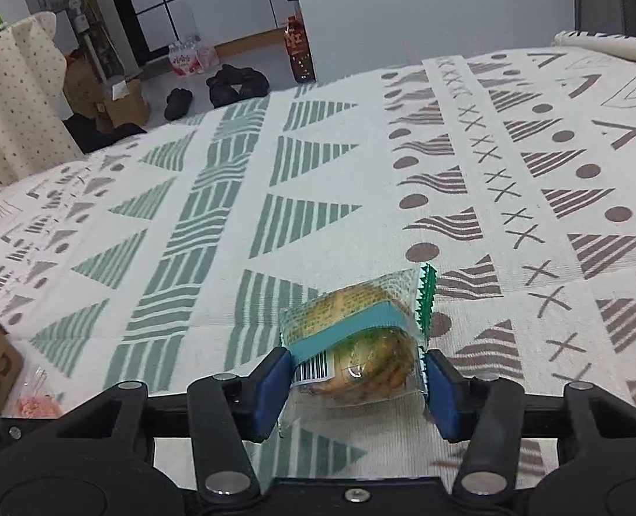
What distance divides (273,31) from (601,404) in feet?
8.73

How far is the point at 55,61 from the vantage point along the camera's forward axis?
79.4 cm

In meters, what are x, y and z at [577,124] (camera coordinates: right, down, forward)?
(0.195, -0.103, 0.278)

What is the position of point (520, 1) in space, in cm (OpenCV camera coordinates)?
(63.4, -83.2, 111.4)

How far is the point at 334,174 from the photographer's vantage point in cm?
32.0

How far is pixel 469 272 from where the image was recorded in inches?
8.53

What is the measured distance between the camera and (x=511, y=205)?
0.24 m

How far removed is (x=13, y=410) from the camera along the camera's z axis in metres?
0.23

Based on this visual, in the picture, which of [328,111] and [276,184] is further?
[328,111]

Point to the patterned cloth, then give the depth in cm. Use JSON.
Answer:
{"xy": [521, 195], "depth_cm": 24.7}

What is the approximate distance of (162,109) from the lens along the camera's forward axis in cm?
196.9

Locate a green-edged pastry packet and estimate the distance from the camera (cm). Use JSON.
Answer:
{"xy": [363, 335], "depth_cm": 12.9}

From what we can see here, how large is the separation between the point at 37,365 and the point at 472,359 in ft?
0.91

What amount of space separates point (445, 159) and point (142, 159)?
336 mm

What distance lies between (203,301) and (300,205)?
0.10 metres

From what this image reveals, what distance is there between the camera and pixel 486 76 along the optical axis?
378 millimetres

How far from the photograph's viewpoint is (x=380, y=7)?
1192 millimetres

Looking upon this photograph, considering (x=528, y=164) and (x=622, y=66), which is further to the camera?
(x=622, y=66)

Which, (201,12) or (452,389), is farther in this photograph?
(201,12)
